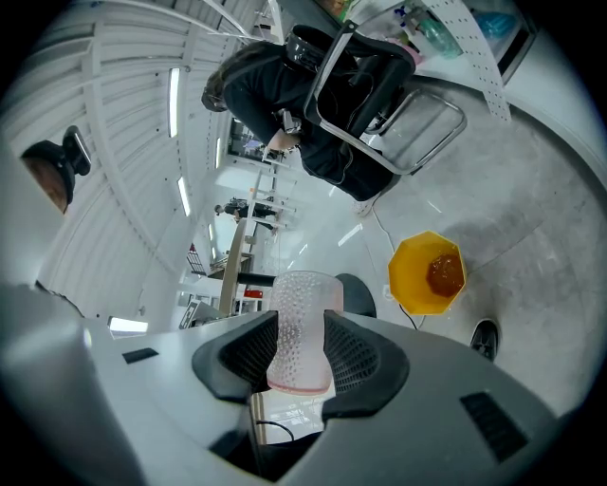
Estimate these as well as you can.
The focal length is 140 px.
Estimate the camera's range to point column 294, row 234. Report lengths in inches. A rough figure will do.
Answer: 94 in
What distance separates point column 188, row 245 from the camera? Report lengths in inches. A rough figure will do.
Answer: 156 in
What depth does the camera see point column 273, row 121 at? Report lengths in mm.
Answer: 461 mm
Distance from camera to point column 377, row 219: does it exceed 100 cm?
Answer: no
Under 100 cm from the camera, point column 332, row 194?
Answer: no
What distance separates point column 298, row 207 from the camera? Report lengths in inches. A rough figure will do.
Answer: 98 in
